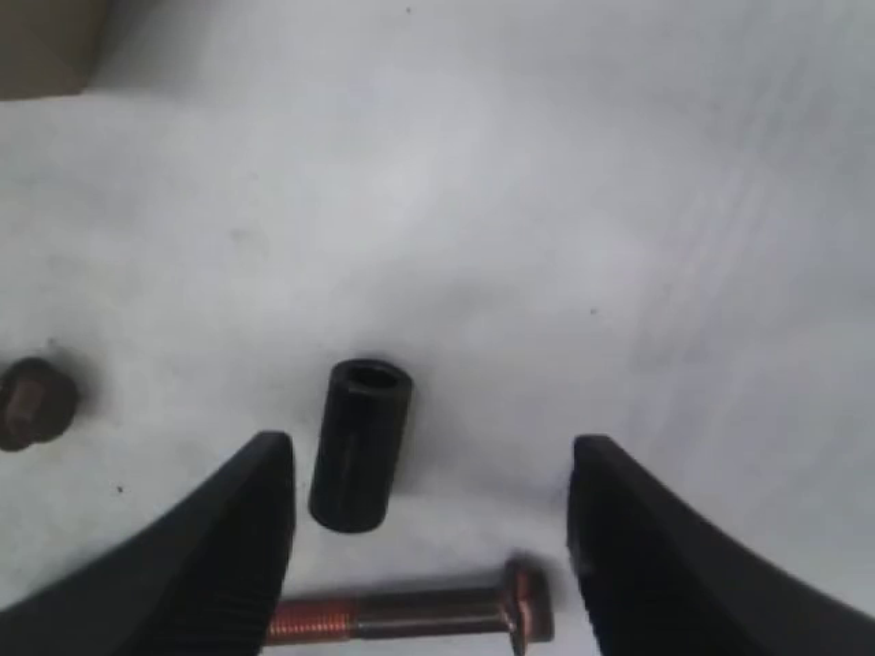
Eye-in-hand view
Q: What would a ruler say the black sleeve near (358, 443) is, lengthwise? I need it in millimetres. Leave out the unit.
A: 39
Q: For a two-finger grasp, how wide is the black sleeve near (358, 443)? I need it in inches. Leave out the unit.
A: 0.7
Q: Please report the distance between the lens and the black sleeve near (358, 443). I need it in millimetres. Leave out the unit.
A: 144
